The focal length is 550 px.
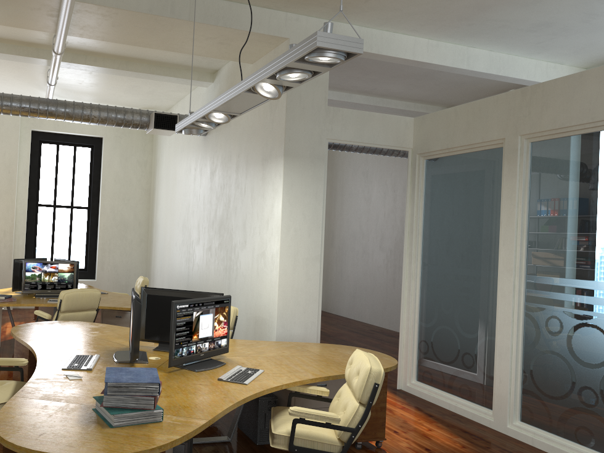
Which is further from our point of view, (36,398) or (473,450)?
(473,450)

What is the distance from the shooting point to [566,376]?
17.8 feet

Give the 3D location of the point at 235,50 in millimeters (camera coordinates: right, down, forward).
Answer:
(-836, -2206, 6827)

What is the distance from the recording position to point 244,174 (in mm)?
7404

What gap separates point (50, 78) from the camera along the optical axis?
758cm

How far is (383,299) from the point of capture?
12.4 meters

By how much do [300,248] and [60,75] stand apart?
5507 mm

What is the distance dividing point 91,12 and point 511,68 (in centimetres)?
558

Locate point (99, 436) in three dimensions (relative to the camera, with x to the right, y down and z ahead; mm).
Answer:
(-1032, 1086, 2679)

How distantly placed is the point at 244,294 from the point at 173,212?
396cm

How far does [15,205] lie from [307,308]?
7.60 metres

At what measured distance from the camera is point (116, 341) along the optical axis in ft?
16.6

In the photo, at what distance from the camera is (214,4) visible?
5.99 m

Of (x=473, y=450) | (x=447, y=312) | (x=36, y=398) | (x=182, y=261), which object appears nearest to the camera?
(x=36, y=398)

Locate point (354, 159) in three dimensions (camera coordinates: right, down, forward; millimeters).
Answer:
(1224, -1602, 13625)

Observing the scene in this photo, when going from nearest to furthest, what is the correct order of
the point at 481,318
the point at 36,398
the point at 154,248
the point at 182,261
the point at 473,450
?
the point at 36,398 → the point at 473,450 → the point at 481,318 → the point at 182,261 → the point at 154,248

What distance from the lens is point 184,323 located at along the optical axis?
4179 millimetres

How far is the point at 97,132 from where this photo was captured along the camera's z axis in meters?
11.9

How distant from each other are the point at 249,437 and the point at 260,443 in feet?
0.55

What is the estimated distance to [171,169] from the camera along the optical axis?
35.6ft

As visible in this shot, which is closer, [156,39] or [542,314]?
[542,314]

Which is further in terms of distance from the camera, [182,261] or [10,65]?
[182,261]

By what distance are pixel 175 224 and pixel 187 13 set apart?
523 centimetres
